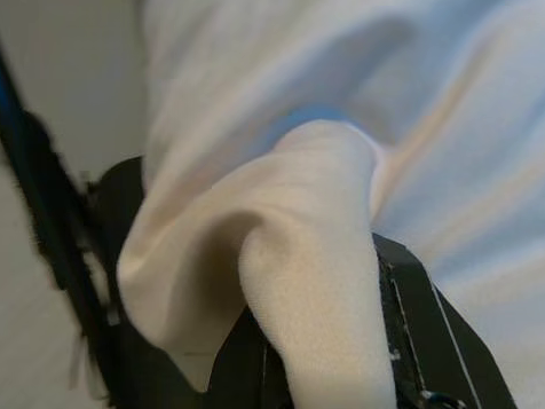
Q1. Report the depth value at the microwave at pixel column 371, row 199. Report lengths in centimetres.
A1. I can't spot any microwave.

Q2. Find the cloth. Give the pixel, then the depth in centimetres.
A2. column 321, row 311, 6.0 cm

